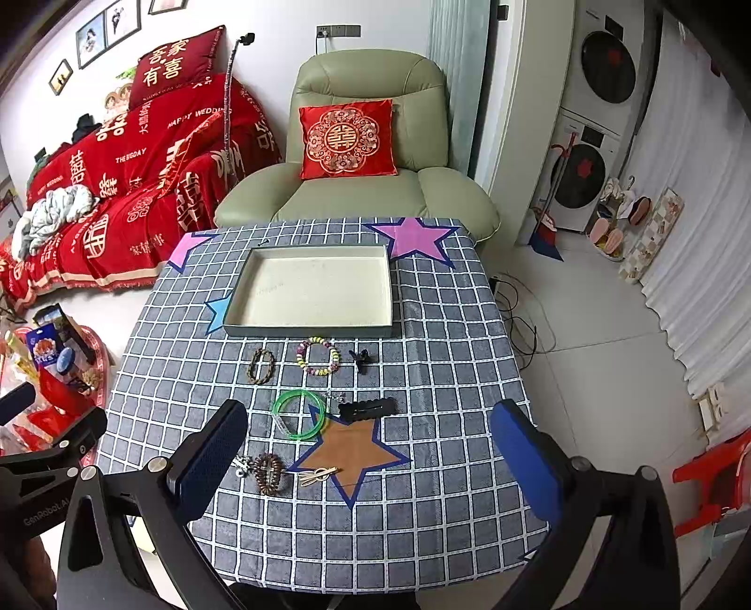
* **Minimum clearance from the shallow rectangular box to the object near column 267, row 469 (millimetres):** 193
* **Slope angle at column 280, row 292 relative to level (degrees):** 2
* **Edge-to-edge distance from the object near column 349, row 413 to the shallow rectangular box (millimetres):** 105
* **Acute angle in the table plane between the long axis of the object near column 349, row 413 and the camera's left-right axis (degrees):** 11
